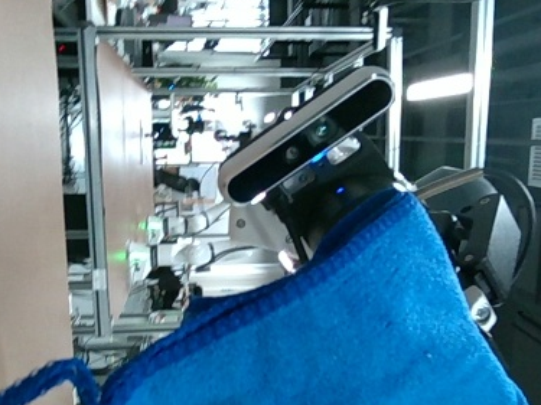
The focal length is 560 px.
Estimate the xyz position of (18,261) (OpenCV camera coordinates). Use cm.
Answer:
(-51.9, 12.2, 112.4)

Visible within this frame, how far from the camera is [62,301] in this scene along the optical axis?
4.814ft

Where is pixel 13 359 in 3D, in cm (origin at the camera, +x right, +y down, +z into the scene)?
(-50.5, 30.9, 106.0)

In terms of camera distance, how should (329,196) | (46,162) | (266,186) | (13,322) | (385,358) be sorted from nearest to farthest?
(385,358) → (266,186) → (329,196) → (13,322) → (46,162)

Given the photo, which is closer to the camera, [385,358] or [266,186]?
[385,358]

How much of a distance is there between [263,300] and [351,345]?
38mm

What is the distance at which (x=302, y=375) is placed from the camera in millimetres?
202

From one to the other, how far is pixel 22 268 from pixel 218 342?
1085mm

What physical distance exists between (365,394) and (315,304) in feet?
0.13

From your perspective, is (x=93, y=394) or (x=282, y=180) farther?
(x=282, y=180)

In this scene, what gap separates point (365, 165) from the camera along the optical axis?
31.4 centimetres

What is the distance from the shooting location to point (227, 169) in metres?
0.28

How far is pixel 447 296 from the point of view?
22.5cm

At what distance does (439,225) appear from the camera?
1.194 feet

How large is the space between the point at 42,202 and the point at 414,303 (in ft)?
4.16

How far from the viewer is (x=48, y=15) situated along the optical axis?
58.13 inches

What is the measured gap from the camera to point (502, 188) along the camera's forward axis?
0.40m

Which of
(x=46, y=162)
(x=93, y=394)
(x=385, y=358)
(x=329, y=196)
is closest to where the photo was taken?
(x=93, y=394)

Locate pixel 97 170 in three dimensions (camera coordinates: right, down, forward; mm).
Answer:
(-646, -117, 2072)

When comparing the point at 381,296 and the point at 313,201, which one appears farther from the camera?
the point at 313,201

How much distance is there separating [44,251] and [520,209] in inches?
46.21

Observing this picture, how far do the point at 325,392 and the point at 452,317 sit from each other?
0.06 metres

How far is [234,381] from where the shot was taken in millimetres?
196
